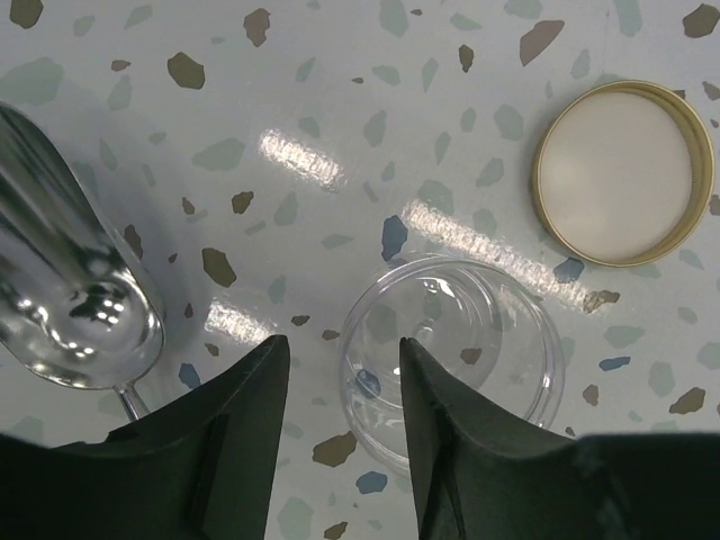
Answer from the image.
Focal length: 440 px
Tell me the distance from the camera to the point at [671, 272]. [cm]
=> 21.9 cm
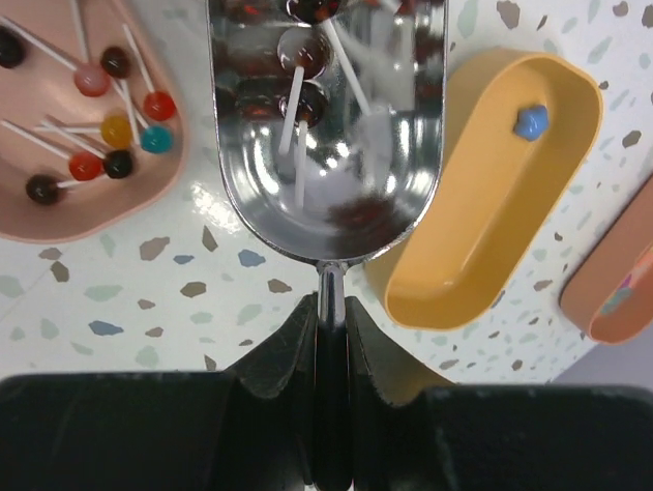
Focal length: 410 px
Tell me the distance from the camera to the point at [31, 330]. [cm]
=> 24.7 cm
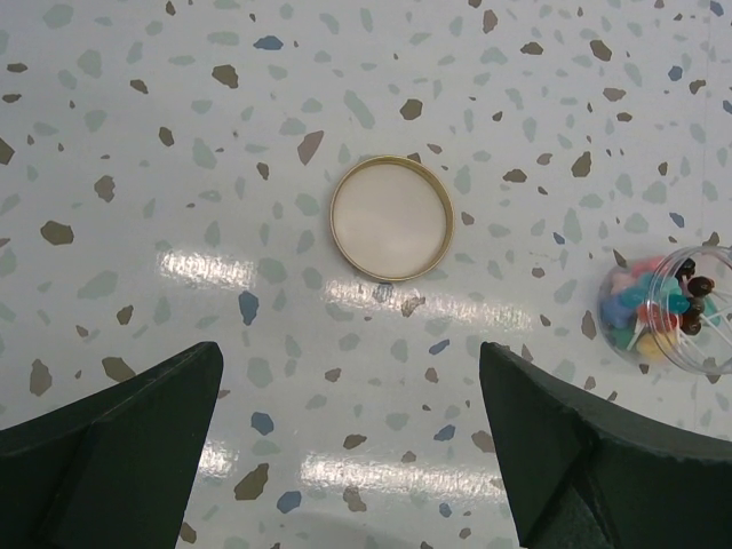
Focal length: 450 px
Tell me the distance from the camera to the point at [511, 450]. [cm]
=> 11.5 cm
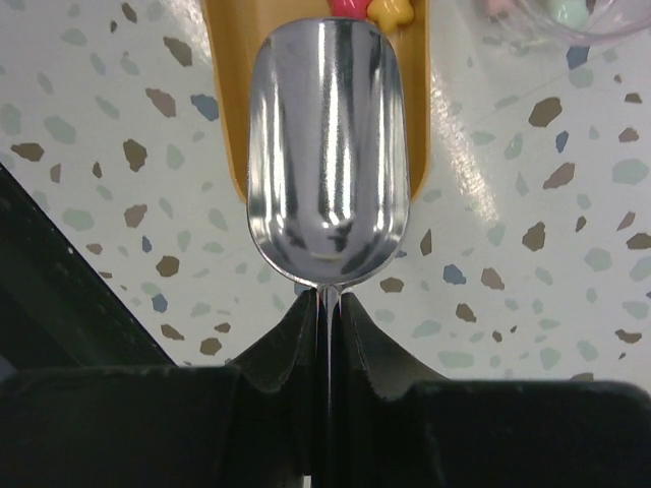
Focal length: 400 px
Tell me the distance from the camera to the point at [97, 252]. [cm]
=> 27.7 cm
